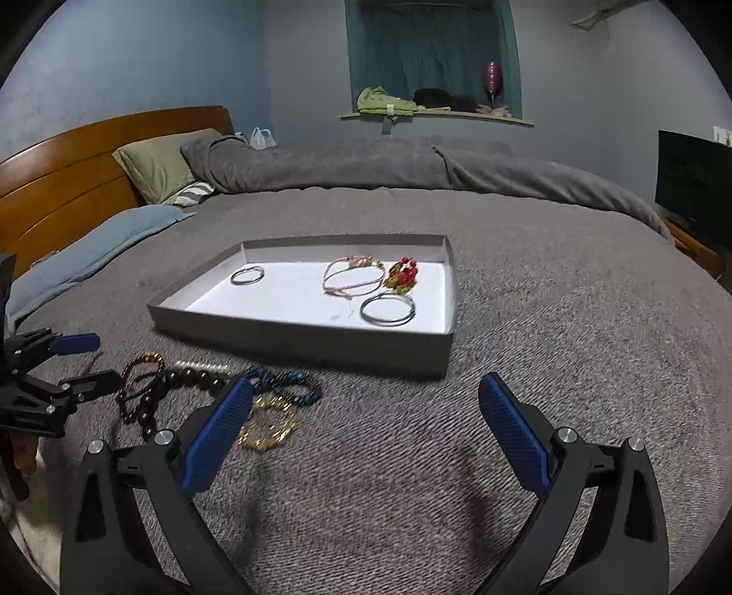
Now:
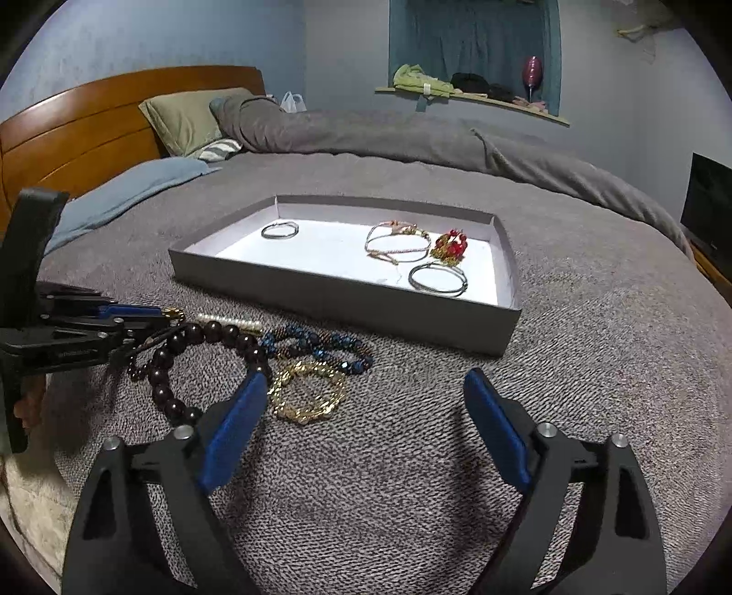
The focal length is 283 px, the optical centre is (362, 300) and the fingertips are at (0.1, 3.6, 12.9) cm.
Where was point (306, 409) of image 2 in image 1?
[264, 438]
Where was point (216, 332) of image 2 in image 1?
[191, 377]
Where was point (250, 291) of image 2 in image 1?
[220, 339]
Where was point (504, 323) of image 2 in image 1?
[437, 347]
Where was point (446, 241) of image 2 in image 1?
[399, 270]
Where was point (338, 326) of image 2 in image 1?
[295, 364]
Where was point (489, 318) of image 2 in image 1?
[426, 344]
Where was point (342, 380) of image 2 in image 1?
[294, 411]
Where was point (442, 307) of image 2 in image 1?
[383, 339]
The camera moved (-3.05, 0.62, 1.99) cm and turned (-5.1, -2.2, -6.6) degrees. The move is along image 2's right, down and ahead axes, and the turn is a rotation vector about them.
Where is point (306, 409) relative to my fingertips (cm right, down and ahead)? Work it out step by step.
In image 1: (264, 438)
Lens distortion: too large to triangulate
Estimated depth: about 13.0 cm
Right of the camera: about -2.8 cm
Down from the camera: about 5.4 cm
From the fingertips = (right, down, depth) - fingertips = (-2.8, 5.4, 13.0) - (0.1, 3.6, 12.9) = (-2.9, 1.8, 0.1) cm
Between the fingers? maybe
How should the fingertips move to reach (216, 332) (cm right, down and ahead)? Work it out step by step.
In image 1: (191, 377)
Lens distortion: too large to triangulate
Estimated depth: about 16.6 cm
Right of the camera: about -9.5 cm
Down from the camera: about 2.1 cm
From the fingertips = (right, down, depth) - fingertips = (-9.5, 2.1, 16.6) - (0.1, 3.6, 12.9) = (-9.6, -1.5, 3.7) cm
Between the fingers? no
